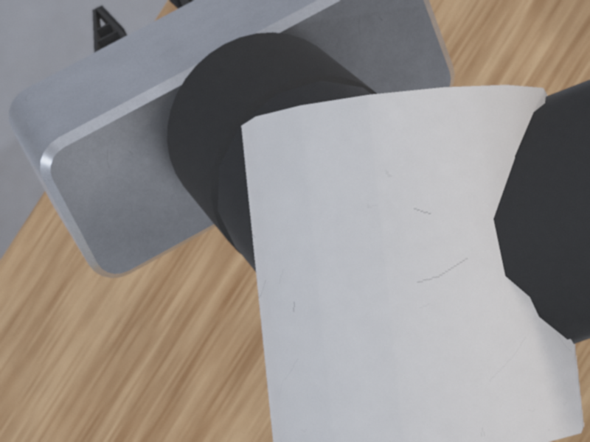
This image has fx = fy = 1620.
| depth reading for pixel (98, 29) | 64.0 cm |
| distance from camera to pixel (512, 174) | 39.3 cm |
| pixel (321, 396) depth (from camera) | 39.4 cm |
